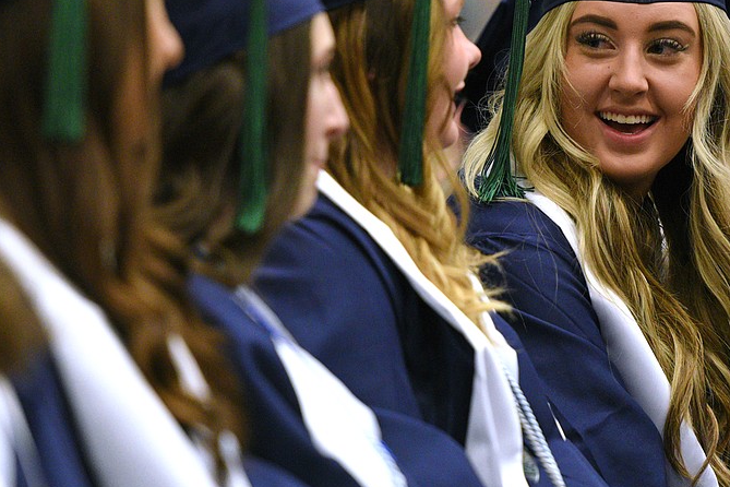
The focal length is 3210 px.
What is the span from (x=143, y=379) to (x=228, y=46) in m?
0.93

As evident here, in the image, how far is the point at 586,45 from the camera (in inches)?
258

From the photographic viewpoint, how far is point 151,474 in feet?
11.6

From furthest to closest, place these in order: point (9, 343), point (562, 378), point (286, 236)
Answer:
point (562, 378) → point (286, 236) → point (9, 343)

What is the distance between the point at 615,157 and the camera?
6.53 meters

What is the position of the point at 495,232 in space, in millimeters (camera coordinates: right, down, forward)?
(255, -22, 6246)

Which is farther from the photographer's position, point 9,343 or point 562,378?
point 562,378

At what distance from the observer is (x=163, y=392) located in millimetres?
3800

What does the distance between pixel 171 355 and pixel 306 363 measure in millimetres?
763

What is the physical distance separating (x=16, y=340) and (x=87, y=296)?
451 millimetres

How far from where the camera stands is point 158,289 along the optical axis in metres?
3.99

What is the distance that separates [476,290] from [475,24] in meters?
7.55

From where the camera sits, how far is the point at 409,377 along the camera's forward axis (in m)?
5.30

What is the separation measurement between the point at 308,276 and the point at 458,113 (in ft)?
4.76

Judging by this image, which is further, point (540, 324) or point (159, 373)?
point (540, 324)

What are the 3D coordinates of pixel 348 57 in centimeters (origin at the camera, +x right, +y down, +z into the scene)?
(-3, -32, 553)

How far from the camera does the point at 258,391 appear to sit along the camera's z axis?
4.33 metres

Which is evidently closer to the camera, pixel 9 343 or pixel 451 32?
pixel 9 343

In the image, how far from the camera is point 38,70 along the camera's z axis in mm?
3762

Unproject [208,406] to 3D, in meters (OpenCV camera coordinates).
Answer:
(-0.19, 0.20, 3.89)

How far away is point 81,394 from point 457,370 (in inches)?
71.9

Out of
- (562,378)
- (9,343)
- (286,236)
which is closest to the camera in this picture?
(9,343)

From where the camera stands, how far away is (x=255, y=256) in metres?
4.48
